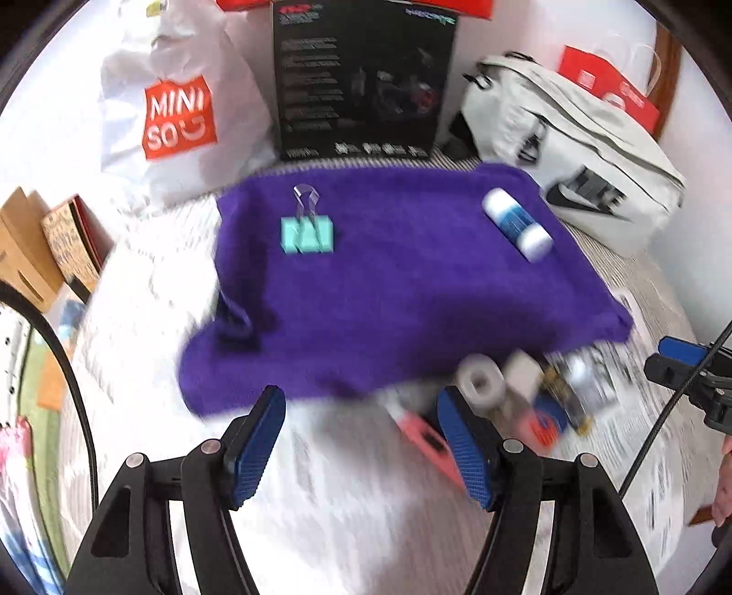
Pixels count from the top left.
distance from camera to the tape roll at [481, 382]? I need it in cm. 15.6 centimetres
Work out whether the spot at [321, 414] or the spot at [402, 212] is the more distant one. The spot at [402, 212]
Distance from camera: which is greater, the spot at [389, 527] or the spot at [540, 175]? The spot at [540, 175]
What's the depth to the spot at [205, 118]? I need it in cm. 18.8 centimetres
